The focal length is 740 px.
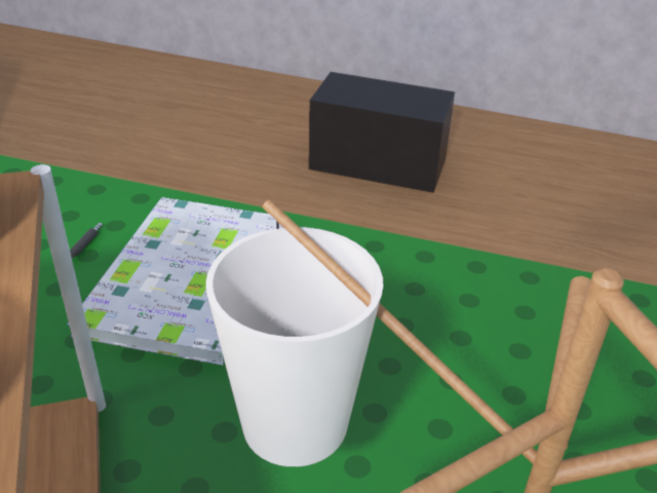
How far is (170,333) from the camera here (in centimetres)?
60.9

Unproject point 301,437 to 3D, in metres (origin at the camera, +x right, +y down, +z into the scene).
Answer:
(-0.014, 0.101, 0.396)

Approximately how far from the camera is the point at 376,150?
2482mm

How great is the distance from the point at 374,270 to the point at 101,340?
0.325 m

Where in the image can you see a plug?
[84, 240]

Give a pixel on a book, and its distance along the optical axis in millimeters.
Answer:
[168,280], 660 millimeters

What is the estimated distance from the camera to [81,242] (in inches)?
27.96

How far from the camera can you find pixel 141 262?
2.229ft

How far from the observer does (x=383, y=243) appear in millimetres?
735

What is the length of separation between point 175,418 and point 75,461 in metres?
0.076

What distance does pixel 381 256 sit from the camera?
2.360 ft

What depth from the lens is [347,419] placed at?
417 millimetres

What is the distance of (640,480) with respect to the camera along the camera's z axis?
522mm

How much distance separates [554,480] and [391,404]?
8.82 inches

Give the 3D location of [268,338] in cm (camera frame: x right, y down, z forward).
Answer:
(-2.7, 4.2, 34.0)

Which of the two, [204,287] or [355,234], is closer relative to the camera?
[204,287]

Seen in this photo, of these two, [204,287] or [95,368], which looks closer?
[95,368]

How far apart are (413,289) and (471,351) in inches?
3.53

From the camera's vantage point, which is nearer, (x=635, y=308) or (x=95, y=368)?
(x=635, y=308)

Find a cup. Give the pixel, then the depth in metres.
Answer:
(293, 373), 0.356 metres
